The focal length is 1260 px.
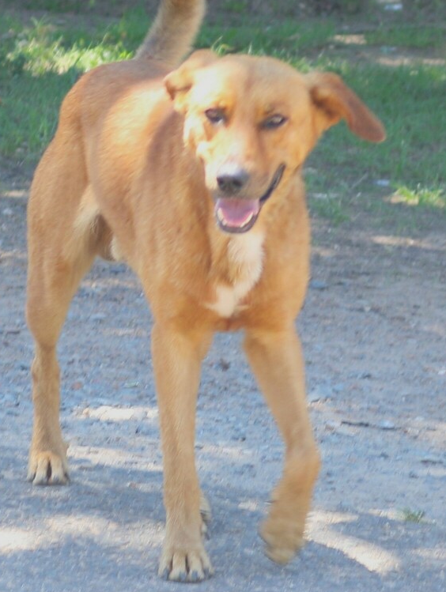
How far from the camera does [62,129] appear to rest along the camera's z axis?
4.43 m

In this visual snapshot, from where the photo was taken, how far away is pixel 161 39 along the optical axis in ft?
15.9

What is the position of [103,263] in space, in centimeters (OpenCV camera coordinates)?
(-66, -18, 695)

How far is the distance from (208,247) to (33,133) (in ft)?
16.5

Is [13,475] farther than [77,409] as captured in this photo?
No

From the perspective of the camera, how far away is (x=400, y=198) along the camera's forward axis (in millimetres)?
7986

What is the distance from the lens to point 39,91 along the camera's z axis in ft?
29.4

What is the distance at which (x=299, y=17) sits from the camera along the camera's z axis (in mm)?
12015

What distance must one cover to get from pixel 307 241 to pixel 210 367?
1998mm

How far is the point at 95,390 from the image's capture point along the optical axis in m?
5.21

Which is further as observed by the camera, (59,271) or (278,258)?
(59,271)

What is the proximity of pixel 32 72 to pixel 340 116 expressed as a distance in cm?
600

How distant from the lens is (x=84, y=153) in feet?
14.1

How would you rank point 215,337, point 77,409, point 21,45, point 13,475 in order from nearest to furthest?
point 13,475 < point 77,409 < point 215,337 < point 21,45

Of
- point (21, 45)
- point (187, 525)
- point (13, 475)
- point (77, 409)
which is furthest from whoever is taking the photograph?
point (21, 45)

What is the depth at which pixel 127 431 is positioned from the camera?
187 inches

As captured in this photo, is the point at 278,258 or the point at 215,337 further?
the point at 215,337

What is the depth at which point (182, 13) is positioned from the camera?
4691mm

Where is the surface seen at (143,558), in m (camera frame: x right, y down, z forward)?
(-0.22, 0.74, 3.57)

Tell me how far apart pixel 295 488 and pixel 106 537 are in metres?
0.60

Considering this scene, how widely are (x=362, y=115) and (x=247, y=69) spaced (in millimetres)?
355

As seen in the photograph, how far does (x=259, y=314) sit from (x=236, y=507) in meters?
0.77

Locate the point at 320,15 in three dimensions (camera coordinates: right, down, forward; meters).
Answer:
(0.96, -2.76, 12.33)
